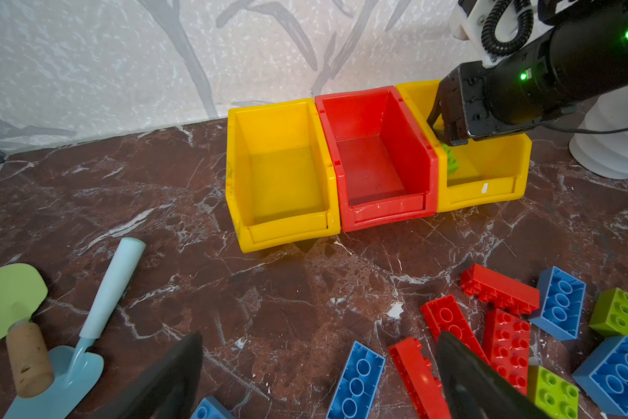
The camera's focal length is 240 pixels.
Operator: Which one is less far from the gripper tips: the yellow bin at pixel 280,177 or the blue lego at pixel 363,370?
A: the blue lego
B: the yellow bin
Robot: A
